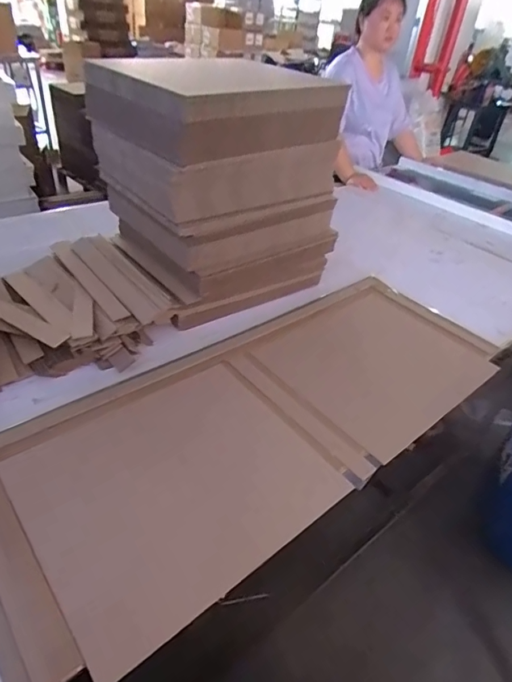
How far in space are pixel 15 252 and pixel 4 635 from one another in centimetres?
106.0

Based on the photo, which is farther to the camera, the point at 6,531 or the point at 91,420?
the point at 91,420

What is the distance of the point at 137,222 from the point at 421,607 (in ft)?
4.25

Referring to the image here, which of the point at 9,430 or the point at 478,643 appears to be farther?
the point at 478,643

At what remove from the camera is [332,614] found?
3.941 feet

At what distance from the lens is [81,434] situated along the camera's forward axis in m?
0.75

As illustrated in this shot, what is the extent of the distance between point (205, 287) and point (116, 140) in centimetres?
36.7

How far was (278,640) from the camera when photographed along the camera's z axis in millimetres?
1123

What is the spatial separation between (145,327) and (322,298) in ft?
1.49

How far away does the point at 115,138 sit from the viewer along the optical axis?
941 millimetres

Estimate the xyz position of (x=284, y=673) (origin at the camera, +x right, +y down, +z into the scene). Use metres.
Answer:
(0.070, 0.815, 1.086)

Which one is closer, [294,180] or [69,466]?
[69,466]

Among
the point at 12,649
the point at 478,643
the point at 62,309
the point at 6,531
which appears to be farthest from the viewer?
the point at 478,643

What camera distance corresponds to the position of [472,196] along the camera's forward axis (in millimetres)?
1879

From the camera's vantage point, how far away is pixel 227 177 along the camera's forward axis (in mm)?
883

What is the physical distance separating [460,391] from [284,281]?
0.46 meters

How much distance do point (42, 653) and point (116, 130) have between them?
0.89 meters

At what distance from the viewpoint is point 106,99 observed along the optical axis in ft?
2.77

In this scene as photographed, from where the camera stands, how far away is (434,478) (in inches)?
57.52

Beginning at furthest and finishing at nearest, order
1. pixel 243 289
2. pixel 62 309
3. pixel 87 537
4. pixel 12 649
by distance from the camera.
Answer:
pixel 243 289, pixel 62 309, pixel 87 537, pixel 12 649

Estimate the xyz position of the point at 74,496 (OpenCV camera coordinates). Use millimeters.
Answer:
(-324, 277, 790)

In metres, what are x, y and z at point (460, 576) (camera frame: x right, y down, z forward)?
(0.584, 0.673, 1.269)

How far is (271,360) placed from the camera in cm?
92.1
